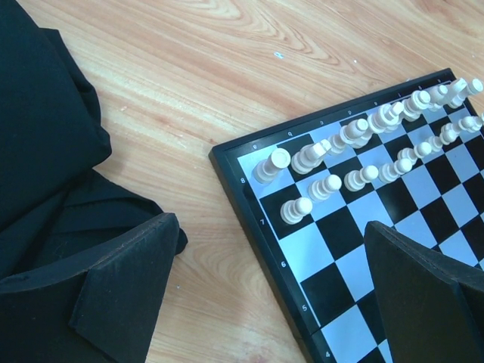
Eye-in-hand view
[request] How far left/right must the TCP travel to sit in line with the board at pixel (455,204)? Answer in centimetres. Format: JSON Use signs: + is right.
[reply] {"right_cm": 16.3}
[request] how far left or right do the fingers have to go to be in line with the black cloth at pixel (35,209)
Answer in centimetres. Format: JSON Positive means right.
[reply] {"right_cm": -12.0}
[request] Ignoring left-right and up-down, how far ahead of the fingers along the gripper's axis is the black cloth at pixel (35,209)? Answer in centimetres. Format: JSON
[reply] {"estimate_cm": 1.2}
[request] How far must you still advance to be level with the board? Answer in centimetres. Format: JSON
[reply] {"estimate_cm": 9.3}
